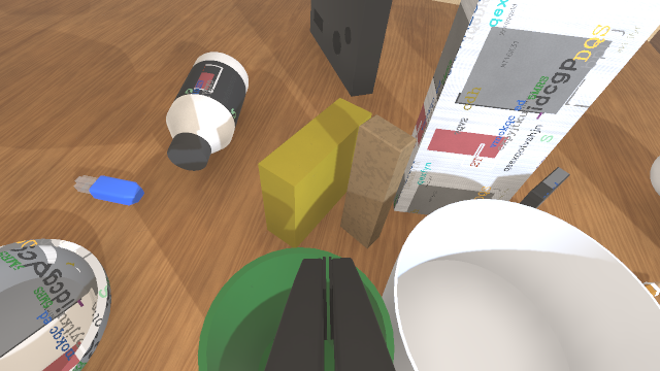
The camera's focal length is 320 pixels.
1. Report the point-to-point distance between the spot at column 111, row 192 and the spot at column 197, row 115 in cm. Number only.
9
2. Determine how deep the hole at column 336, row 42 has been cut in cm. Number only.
1
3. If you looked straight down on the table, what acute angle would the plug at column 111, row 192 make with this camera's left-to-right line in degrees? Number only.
11
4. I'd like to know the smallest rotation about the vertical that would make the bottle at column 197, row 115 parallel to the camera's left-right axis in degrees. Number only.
89
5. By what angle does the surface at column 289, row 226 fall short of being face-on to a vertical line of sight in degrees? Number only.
90
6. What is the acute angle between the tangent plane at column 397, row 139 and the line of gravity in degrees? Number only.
90
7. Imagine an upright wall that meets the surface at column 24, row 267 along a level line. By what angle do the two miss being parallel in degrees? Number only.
39
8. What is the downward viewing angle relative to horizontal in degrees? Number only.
50
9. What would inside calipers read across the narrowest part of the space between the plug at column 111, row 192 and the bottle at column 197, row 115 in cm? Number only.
3
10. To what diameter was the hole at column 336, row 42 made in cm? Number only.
3
